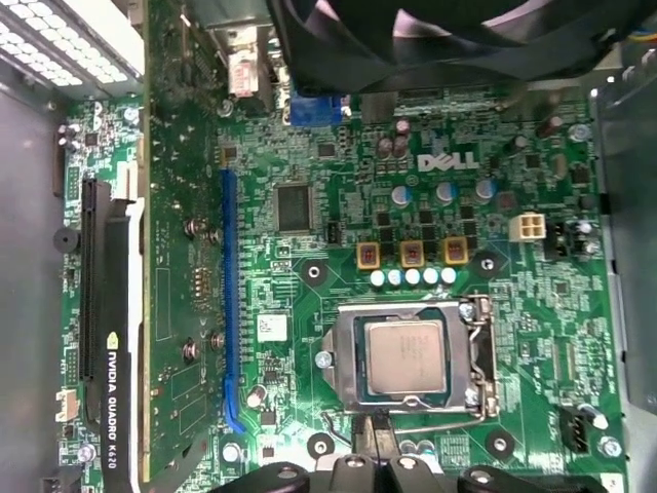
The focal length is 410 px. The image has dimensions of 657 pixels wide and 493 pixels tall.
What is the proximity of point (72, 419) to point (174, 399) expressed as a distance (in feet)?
0.31

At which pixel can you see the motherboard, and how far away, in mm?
[308,134], 185 mm

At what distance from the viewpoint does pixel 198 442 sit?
0.15 metres

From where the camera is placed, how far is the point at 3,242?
16.6 cm

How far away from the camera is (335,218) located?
0.18 metres

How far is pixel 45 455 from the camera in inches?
6.99

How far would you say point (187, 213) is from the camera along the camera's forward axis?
5.35 inches

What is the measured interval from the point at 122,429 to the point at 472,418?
5.27 inches

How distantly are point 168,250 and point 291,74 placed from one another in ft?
0.21

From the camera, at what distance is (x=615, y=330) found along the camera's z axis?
0.17m

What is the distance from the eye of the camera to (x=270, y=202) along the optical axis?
18.4 cm

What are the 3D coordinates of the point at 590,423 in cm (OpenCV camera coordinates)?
(10.4, 6.9, 16.0)

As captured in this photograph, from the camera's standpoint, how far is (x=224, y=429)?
177mm

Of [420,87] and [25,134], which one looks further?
[25,134]

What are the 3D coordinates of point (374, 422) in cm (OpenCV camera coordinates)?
(1.6, 6.1, 14.4)

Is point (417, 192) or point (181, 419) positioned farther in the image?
point (417, 192)

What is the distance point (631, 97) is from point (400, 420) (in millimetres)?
164
